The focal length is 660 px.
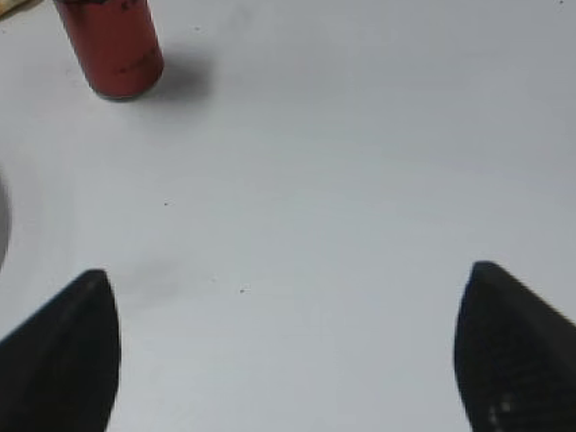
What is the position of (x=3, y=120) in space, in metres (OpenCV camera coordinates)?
(-0.194, -0.065, 0.454)

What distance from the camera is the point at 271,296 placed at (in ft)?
1.197

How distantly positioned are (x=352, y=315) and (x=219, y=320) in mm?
72

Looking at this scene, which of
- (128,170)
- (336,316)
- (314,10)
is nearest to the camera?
(336,316)

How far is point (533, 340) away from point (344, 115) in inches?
13.91

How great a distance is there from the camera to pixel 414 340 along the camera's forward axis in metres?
0.345

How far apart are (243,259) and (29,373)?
295 millimetres

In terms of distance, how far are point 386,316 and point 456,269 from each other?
4.9 centimetres

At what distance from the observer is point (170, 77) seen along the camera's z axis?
18.37 inches

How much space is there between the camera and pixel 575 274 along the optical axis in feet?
1.180

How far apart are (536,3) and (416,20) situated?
9.1 centimetres

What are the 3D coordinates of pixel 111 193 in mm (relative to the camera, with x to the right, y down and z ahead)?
(-110, -14, 413)

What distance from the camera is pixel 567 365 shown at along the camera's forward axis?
3.39 inches

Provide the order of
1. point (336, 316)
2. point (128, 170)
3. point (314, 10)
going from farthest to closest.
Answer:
point (314, 10) > point (128, 170) > point (336, 316)

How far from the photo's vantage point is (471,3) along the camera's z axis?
1.607ft

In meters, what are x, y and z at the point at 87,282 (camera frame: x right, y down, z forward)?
(-0.033, 0.011, 0.112)

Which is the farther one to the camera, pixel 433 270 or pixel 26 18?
pixel 26 18

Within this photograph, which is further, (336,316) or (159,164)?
(159,164)

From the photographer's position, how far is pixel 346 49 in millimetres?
472

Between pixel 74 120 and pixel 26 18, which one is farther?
pixel 26 18

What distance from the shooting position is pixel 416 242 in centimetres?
37.8

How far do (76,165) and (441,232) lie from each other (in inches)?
9.18

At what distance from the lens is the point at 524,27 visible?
1.545 ft
